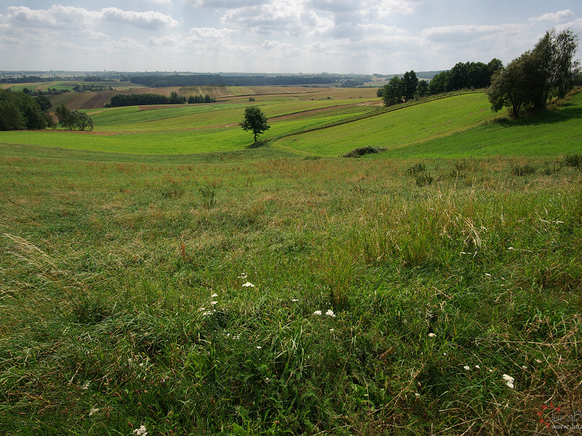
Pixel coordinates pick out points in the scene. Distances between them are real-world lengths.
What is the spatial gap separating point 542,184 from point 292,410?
430 inches

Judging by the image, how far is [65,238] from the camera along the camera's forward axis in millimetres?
7468

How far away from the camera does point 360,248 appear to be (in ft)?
15.6

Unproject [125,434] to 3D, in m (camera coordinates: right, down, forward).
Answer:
(-1.27, 1.66, 2.15)

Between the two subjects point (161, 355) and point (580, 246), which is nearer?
point (161, 355)

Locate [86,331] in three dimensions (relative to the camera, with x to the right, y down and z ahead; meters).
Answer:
(-2.32, 1.28, 3.15)

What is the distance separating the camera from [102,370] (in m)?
2.64

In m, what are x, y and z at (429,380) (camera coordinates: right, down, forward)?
(1.19, 1.40, 2.57)

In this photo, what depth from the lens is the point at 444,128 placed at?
143 ft

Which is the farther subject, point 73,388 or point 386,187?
point 386,187

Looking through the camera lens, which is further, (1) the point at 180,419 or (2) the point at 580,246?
(2) the point at 580,246

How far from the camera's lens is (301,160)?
34830 mm

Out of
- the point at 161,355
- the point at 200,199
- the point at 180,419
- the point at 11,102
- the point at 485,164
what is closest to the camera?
the point at 180,419

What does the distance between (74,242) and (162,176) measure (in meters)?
13.2

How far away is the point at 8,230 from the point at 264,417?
32.0 feet

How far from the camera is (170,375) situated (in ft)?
8.48

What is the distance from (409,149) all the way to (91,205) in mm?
35341

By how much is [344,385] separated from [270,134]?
213ft

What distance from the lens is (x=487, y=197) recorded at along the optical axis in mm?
7175

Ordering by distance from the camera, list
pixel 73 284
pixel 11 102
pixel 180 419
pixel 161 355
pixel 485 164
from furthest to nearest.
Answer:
1. pixel 11 102
2. pixel 485 164
3. pixel 73 284
4. pixel 161 355
5. pixel 180 419

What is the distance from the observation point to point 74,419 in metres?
2.21

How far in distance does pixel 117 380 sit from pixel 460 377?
3047mm

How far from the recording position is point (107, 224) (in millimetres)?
8706
